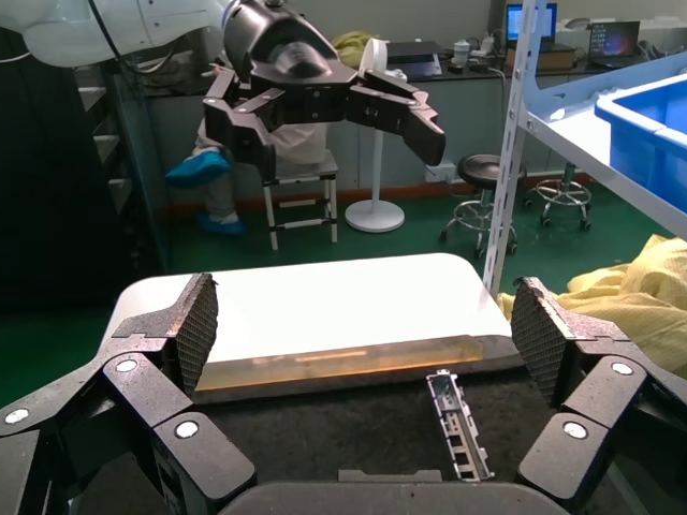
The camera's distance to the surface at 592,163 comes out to 0.47 m.
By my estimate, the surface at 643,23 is 2.75 m from the camera.
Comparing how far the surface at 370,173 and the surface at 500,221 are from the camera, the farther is the surface at 370,173.
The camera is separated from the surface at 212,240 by 2.49 m.
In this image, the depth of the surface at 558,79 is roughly 2.61 m.
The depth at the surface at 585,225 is 2.60 m.
